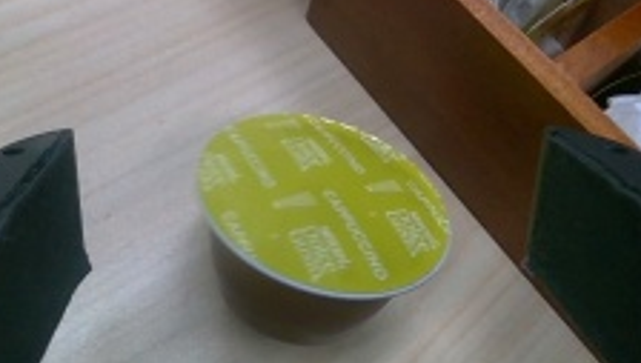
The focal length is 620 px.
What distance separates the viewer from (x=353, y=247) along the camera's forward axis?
12.4 cm

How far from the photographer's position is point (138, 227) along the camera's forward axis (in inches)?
5.98

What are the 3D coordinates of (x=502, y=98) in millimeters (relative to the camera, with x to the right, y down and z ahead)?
(40, -19, 143)

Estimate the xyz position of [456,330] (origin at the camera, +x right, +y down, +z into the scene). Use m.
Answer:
(0.033, 0.036, 0.161)

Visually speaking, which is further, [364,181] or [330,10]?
[330,10]

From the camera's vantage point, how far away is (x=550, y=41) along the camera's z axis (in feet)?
0.611

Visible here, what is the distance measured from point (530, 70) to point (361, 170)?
40 mm

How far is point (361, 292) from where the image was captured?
119 mm

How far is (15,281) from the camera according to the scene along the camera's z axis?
0.238ft

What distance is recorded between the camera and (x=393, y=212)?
0.132 m

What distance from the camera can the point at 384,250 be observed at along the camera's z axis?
0.412ft

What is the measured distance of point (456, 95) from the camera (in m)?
0.154

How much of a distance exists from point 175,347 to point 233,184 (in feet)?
0.144

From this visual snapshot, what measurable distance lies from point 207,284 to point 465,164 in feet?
0.237

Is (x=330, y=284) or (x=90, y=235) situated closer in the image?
(x=330, y=284)

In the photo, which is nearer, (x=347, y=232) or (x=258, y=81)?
(x=347, y=232)

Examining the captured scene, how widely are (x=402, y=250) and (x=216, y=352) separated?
5.1 cm

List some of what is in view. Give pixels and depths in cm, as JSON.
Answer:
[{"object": "yellow-lidded coffee capsule", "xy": [324, 218], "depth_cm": 12.6}]
